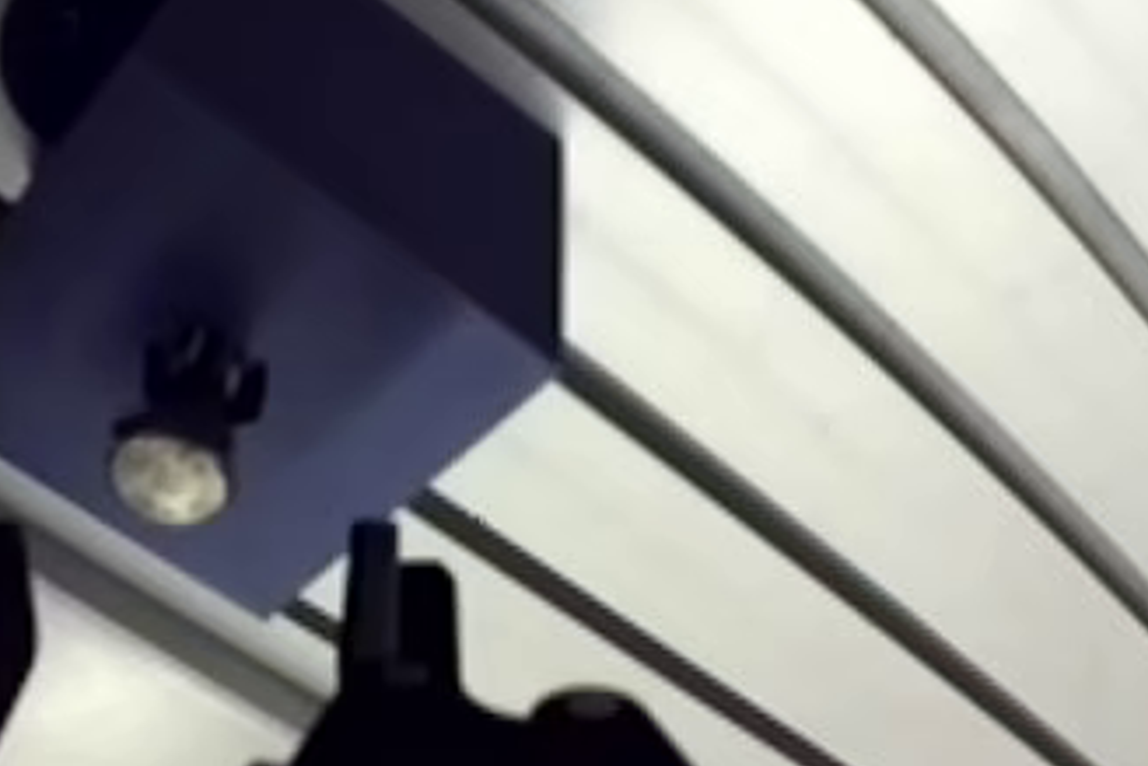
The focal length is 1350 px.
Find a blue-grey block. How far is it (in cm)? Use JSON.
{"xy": [295, 190], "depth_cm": 17.5}
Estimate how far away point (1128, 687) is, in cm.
32.6
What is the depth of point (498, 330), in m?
0.187
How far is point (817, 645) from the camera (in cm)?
32.4
